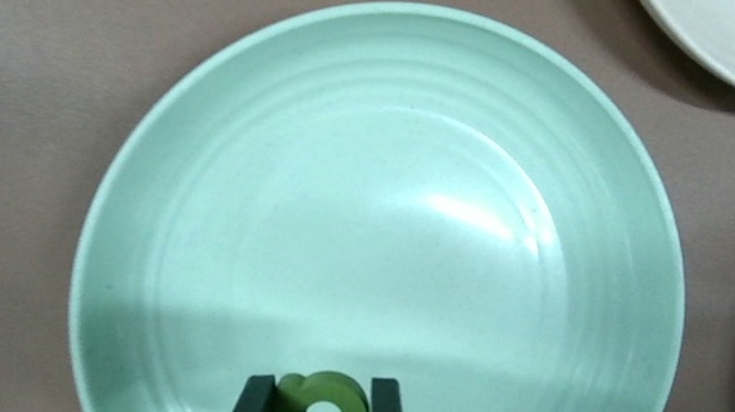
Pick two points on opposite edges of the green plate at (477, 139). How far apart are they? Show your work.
Actual size ~ 19.1 cm
Opposite edges: (86, 223), (682, 267)
Apparent size = sqrt((682 - 86)**2 + (267 - 223)**2) = 598 px
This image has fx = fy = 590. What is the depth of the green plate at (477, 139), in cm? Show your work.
Depth = focal length * actual size / apparent size = 590 * 19.1 / 598 = 18.8 cm
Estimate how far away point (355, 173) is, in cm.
20.5
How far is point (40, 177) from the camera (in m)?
0.20
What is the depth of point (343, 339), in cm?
20.9
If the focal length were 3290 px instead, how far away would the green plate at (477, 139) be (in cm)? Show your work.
Depth = focal length * actual size / apparent size = 3290 * 19.1 / 598 = 105.1 cm
